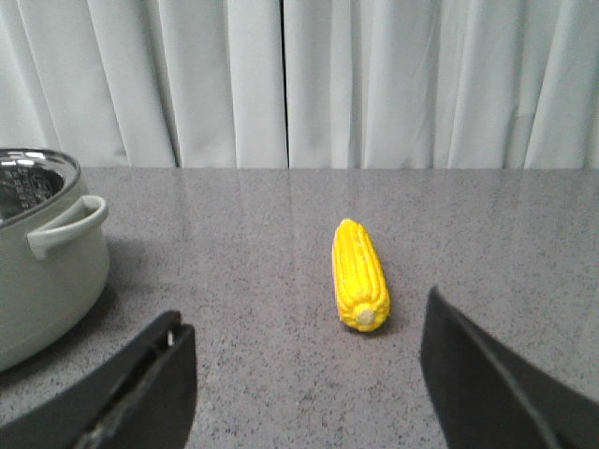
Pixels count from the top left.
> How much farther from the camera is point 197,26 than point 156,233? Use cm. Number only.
10.4
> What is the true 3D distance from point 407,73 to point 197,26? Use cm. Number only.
32.7
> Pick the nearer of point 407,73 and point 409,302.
point 409,302
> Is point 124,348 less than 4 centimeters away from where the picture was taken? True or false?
false
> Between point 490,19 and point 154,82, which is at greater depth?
point 154,82
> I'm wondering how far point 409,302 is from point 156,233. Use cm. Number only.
33.3
